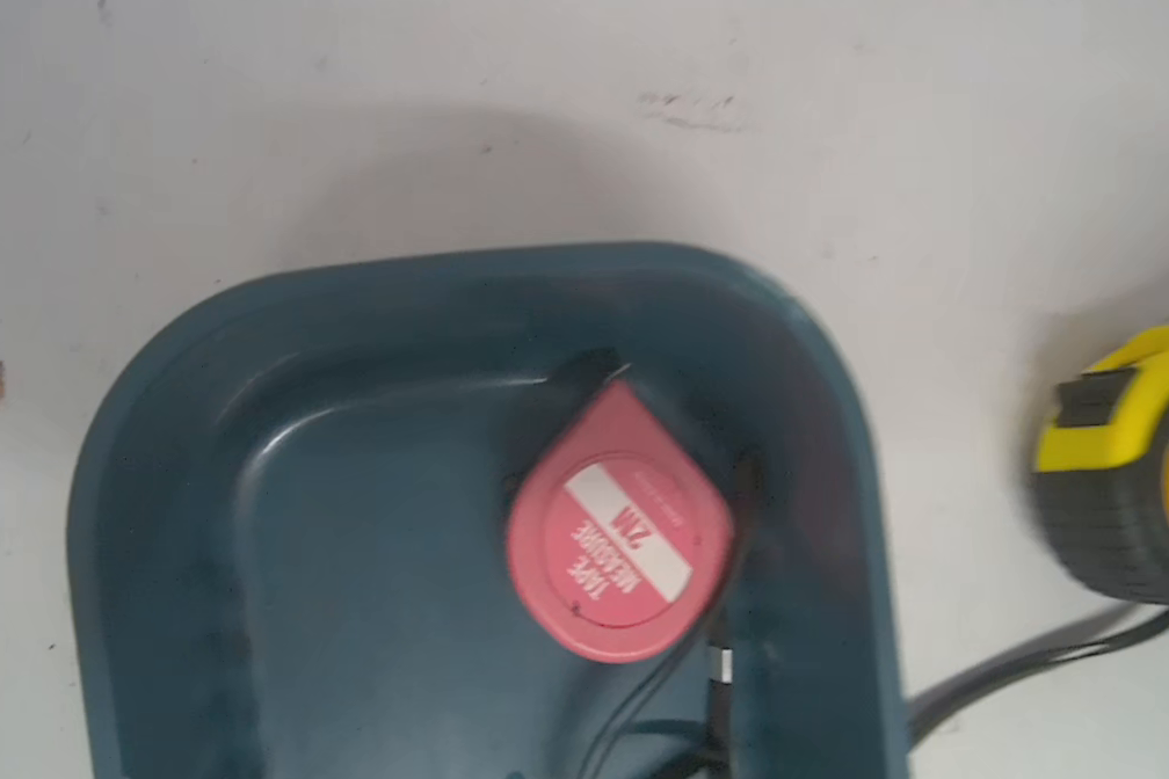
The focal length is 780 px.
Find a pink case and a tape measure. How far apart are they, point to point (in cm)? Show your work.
Pink case: pixel (616, 538), depth ~ 20.4 cm
Tape measure: pixel (1157, 485), depth ~ 21.6 cm
Gap across the image ~ 15.2 cm
Depth gap = 21.6 - 20.4 = 1.2 cm
Total distance = sqrt(gap across the image**2 + depth gap**2) = sqrt(15.2**2 + 1.2**2) = 15.2 cm
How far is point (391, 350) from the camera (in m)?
0.204
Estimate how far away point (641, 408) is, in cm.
20.9
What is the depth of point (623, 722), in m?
0.228
